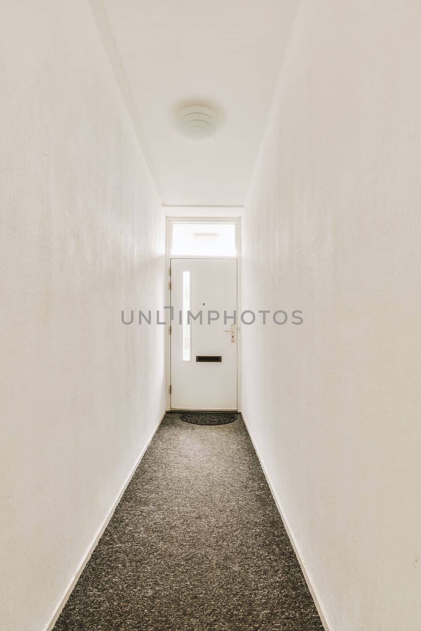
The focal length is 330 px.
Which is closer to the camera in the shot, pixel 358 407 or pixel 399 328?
pixel 399 328

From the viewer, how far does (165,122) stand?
2506 mm

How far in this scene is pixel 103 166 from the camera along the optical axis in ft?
6.26

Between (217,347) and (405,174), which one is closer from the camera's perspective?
(405,174)

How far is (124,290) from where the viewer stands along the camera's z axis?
2.37 m

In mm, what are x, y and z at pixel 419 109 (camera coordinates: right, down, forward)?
(447, -441, 712)

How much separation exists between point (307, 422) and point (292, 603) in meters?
0.75

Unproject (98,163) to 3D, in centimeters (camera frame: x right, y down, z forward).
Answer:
(-61, -84, 183)

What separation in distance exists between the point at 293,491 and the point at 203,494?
81cm

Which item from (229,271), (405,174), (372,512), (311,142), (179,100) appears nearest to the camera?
(405,174)

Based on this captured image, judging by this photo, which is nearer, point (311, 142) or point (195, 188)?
point (311, 142)

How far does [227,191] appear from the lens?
12.5 feet

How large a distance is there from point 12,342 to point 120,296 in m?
1.24

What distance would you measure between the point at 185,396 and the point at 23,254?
3640 millimetres

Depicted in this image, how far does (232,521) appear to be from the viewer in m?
2.01

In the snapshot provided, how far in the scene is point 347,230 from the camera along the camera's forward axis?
1.09m

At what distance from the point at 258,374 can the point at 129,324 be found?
4.18ft

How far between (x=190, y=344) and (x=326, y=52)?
3.57m

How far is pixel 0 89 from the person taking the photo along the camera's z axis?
98 centimetres

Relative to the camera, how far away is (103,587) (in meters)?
1.50

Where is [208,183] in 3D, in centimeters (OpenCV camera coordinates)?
(-3, -143, 358)

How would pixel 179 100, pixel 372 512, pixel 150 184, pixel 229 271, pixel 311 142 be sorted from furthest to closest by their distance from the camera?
pixel 229 271 > pixel 150 184 > pixel 179 100 > pixel 311 142 > pixel 372 512

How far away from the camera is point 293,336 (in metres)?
1.77
